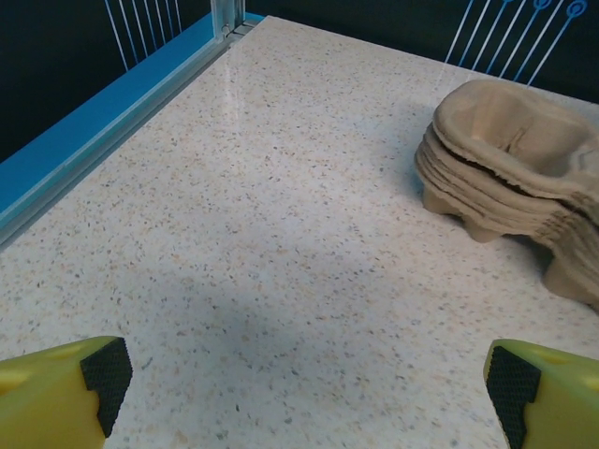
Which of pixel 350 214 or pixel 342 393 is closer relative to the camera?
pixel 342 393

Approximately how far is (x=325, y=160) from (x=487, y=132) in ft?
0.444

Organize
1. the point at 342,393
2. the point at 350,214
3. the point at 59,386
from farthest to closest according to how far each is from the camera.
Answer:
the point at 350,214 > the point at 342,393 > the point at 59,386

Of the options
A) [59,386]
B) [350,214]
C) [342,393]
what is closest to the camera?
[59,386]

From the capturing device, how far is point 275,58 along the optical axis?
44.1 cm

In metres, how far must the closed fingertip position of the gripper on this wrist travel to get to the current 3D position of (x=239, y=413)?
0.129

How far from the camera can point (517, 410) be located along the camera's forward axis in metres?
0.080

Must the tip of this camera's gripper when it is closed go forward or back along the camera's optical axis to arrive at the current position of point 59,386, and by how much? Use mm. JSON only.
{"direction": "back", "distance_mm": 23}

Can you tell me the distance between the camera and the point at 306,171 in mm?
321

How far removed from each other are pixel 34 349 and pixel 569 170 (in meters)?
0.340

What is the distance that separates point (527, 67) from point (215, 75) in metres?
0.394

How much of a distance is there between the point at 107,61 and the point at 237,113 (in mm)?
150

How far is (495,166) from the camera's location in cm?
22.1

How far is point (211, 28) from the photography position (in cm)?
50.0

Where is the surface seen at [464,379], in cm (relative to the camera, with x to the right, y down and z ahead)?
(10.1, 9.5, 22.0)

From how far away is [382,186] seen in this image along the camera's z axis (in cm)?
31.8

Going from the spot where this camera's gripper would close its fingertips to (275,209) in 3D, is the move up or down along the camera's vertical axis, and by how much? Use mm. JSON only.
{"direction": "up", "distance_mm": 46}

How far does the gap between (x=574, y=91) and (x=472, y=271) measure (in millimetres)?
365

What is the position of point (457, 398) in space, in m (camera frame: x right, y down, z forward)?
(0.093, 0.103, 0.213)

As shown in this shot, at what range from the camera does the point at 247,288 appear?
245mm

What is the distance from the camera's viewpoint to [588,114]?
0.430m

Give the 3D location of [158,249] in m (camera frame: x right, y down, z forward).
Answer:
(-0.100, 0.018, 0.257)

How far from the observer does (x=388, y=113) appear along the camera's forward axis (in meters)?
0.390

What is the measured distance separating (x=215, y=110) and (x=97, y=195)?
5.62 inches

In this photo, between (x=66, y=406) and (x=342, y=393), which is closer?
(x=66, y=406)

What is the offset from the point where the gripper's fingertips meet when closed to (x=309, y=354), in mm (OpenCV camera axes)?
(5, 45, 128)
